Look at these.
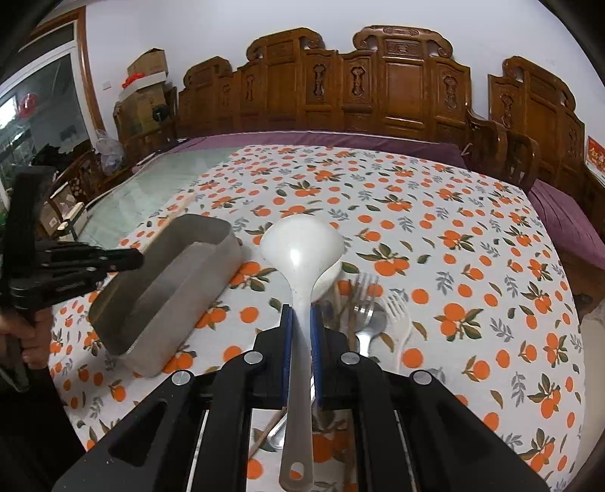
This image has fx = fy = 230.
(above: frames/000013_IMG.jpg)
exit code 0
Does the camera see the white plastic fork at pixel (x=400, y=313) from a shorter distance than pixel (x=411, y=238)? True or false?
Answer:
true
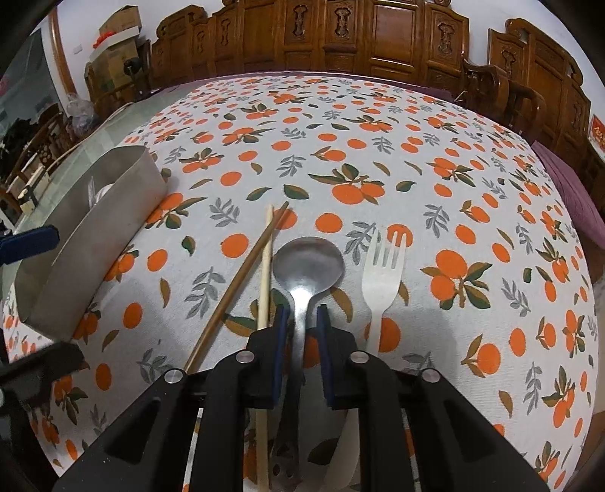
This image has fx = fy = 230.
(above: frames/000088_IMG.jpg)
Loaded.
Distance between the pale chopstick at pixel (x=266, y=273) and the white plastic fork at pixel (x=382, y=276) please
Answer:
roughly 7.4cm
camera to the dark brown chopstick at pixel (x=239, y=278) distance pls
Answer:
roughly 14.5cm
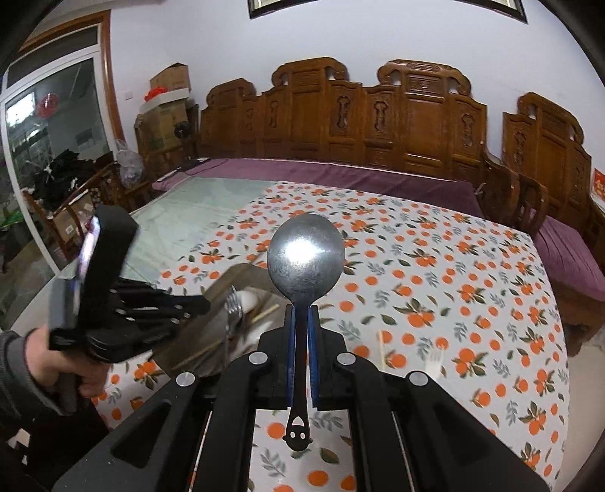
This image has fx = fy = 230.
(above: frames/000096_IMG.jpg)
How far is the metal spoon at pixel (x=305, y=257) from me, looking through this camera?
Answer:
roughly 12.4cm
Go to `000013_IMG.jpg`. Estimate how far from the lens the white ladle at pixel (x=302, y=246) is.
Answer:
roughly 13.7cm
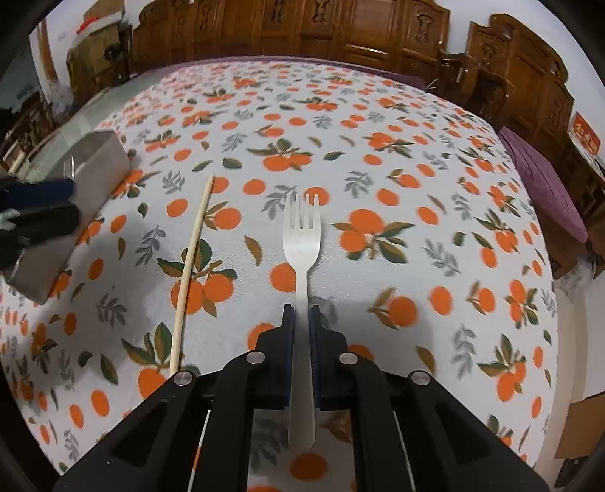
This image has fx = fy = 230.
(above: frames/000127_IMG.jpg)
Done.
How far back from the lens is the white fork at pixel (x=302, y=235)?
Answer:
roughly 15.8cm
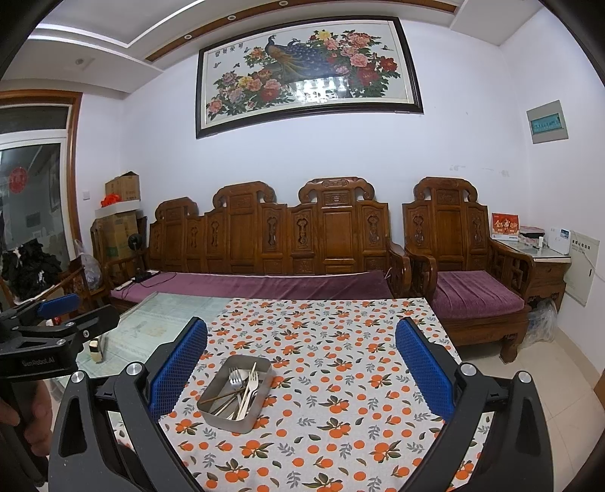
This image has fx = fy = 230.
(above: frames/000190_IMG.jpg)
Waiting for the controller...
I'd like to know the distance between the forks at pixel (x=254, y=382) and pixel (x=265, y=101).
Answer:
roughly 179.0cm
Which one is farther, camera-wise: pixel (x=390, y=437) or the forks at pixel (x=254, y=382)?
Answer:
the forks at pixel (x=254, y=382)
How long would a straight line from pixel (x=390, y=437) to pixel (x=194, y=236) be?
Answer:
roughly 190.1cm
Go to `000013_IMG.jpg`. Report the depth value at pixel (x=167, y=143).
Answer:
roughly 158.2cm
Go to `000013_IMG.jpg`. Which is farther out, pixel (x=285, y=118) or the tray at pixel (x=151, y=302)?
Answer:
pixel (x=285, y=118)
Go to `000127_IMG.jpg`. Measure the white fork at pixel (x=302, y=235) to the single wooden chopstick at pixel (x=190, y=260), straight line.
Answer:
roughly 8.1cm
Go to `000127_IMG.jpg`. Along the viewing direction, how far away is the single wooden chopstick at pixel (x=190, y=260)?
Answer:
roughly 15.1cm
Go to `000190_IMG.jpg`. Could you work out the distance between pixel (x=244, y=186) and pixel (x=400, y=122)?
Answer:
roughly 124.7cm
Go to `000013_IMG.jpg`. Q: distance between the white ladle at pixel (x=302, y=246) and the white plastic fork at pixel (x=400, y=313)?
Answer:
roughly 14.6cm
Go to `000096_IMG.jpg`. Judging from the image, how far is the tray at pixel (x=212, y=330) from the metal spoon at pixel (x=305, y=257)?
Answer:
roughly 27.2cm
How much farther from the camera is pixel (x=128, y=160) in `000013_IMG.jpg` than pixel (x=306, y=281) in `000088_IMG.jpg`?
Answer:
125.1cm
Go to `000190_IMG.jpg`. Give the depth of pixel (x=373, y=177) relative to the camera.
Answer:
roughly 149.0cm
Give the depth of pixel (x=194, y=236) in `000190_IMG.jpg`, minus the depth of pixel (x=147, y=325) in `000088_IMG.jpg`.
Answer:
167.8cm
